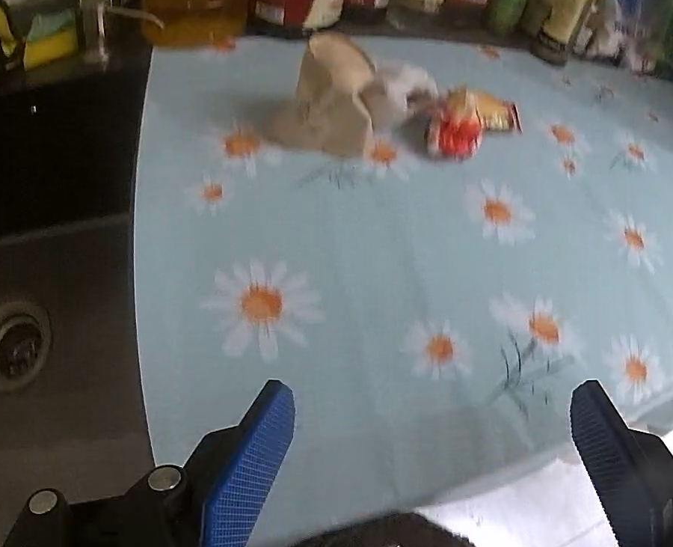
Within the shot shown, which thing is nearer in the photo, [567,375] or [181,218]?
[567,375]

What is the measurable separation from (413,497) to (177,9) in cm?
43.3

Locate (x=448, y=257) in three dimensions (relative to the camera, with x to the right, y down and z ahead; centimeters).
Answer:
(7.3, -1.1, 29.5)

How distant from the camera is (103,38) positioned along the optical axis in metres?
0.37

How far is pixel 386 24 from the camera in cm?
48.4

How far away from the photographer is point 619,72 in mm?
551

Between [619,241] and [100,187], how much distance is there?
52.1 cm

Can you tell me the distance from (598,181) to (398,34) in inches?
10.86

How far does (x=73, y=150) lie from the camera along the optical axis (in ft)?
1.36

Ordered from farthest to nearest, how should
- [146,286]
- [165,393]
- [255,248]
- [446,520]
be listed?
[446,520] > [255,248] > [146,286] > [165,393]

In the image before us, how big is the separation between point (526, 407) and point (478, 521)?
938 mm

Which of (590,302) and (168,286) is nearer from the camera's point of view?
(168,286)

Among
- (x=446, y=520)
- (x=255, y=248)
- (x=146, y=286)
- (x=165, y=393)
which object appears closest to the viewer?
(x=165, y=393)

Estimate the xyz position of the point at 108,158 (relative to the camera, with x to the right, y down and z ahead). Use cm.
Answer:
(-24.7, -11.7, 43.8)

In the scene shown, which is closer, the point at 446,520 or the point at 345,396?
the point at 345,396

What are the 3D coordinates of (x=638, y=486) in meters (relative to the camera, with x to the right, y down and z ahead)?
(0.053, 0.040, 0.065)

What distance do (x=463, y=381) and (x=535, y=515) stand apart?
40.58 inches

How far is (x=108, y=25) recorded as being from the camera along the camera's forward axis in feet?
1.18

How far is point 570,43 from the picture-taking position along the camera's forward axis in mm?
473

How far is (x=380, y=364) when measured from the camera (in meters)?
0.25

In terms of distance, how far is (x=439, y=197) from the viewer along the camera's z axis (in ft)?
1.07

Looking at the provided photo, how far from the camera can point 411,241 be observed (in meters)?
0.30

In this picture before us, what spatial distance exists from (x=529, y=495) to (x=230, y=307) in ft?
3.60
